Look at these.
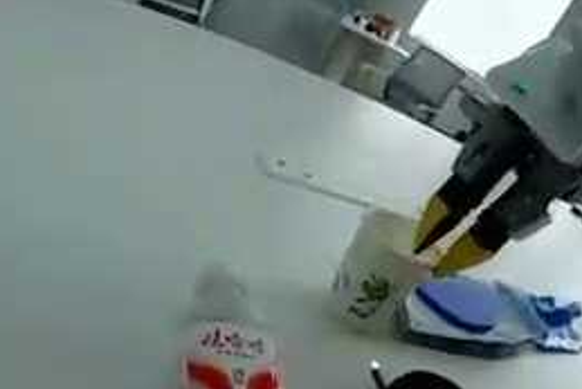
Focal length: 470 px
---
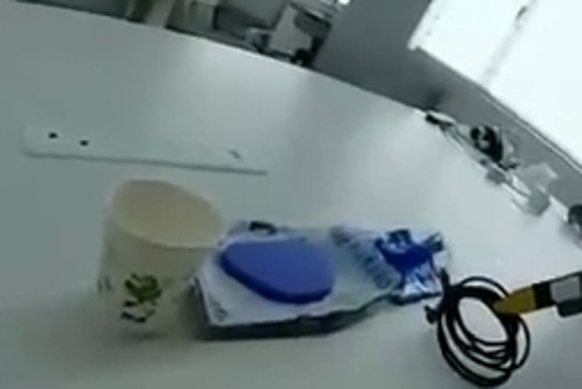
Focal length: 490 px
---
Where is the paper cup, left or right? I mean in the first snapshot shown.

right

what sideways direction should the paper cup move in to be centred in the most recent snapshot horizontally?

right

